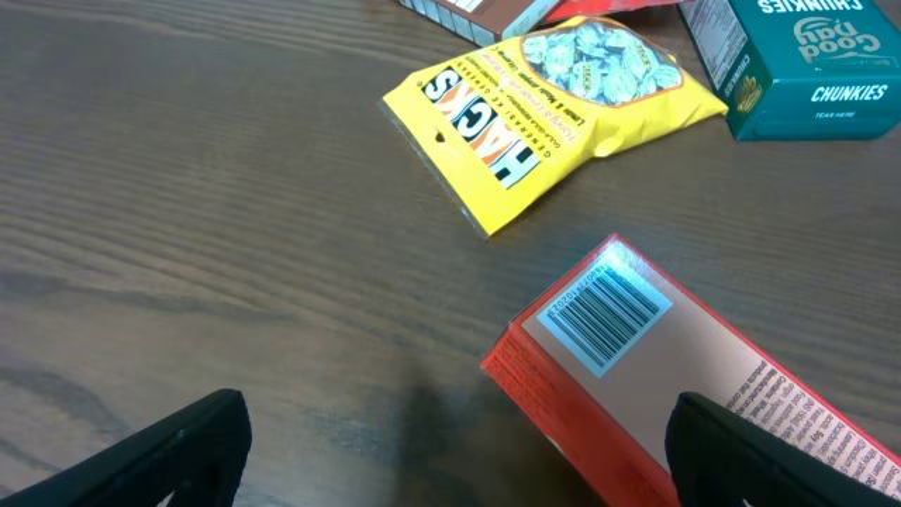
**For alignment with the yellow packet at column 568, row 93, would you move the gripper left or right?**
The answer is right.

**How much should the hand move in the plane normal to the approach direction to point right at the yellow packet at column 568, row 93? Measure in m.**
Shift 0.061 m to the right and 0.042 m up.

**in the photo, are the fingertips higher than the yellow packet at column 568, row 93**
No.

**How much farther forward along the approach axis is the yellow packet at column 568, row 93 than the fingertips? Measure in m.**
Roughly 0.184 m ahead of the tips.

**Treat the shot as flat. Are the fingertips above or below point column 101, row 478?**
The fingertips appear above point column 101, row 478 in the shot.

